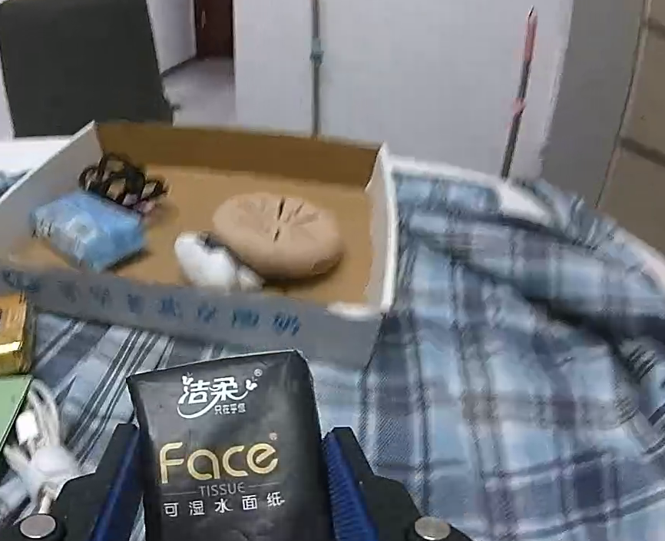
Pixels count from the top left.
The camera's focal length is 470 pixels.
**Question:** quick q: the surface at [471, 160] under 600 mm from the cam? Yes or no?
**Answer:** No

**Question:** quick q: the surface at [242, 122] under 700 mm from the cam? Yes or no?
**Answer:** No

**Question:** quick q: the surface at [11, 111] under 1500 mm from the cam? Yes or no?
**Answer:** Yes

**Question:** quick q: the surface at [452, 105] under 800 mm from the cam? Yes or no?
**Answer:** No

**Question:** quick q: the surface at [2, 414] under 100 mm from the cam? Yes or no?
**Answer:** No

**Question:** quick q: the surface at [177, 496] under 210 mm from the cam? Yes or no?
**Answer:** Yes

